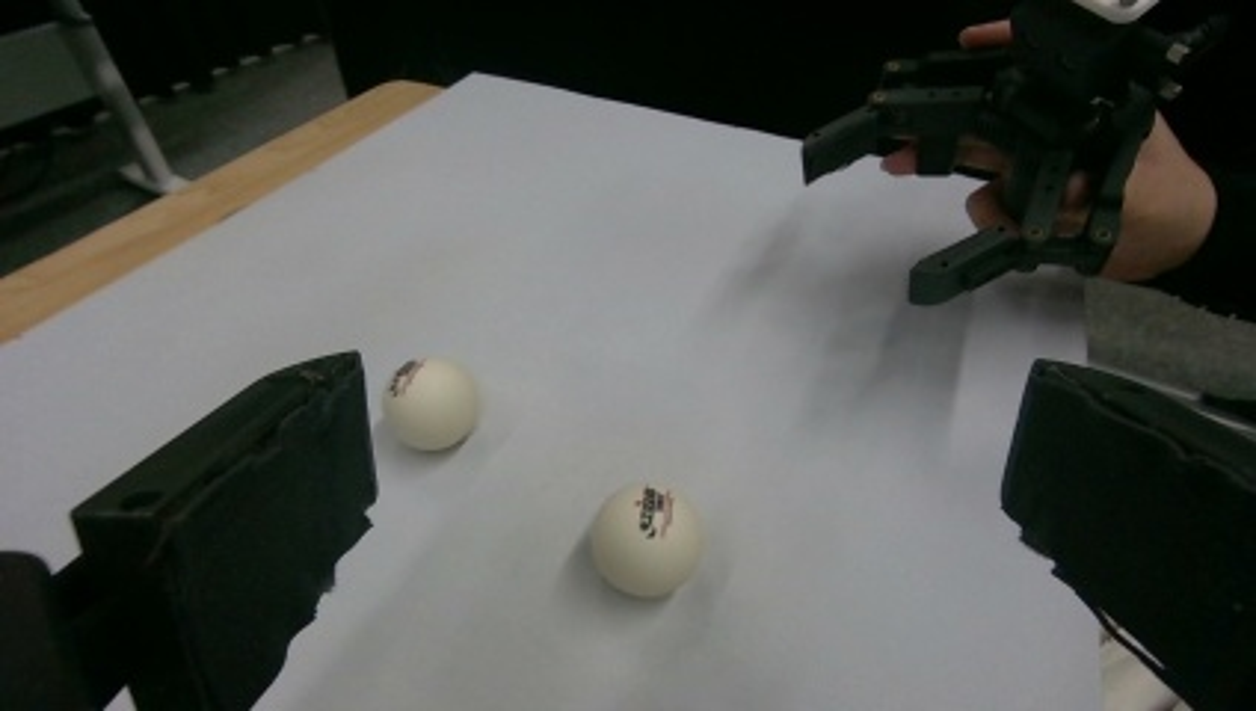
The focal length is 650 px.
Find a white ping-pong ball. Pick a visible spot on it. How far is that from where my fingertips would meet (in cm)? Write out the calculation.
Where the fingertips would meet: pixel (682, 398), depth: about 11.4 cm
White ping-pong ball: pixel (647, 525), depth: about 21.5 cm
Ahead = object depth - fingertip depth = 21.5 - 11.4 = 10.1 cm
Right of the fingertips: about -0.3 cm
Down from the fingertips: about 4.9 cm
Straight-line distance = sqrt(ahead^2 + right^2 + down^2) = sqrt(10.1^2 + (-0.3)^2 + 4.9^2) = 11.2 cm
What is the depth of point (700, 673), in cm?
21.9
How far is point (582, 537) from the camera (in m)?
0.255
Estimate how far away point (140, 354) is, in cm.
32.0
